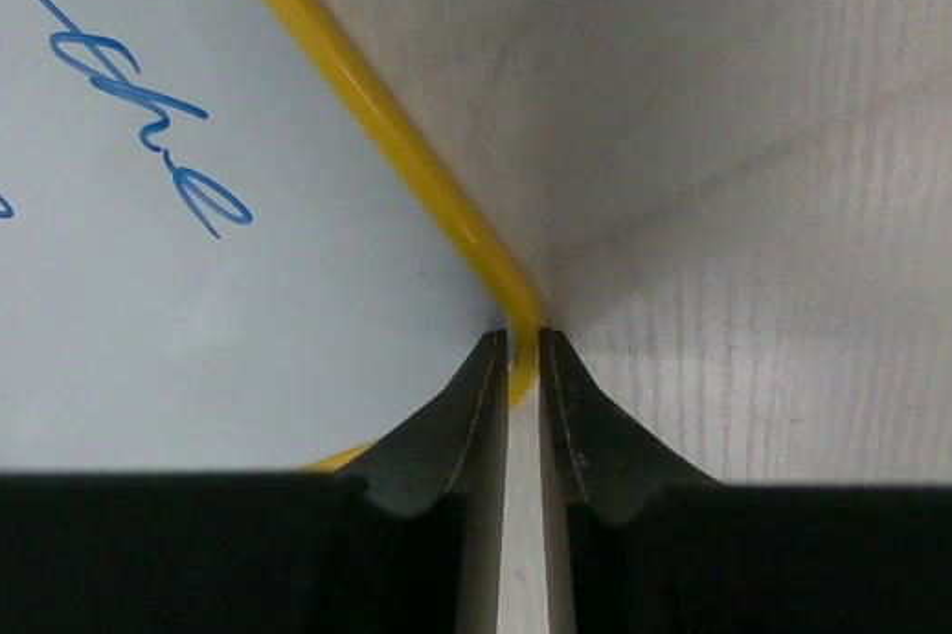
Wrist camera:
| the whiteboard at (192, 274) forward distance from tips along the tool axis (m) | 0.02 |
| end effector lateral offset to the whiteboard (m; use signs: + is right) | -0.08 |
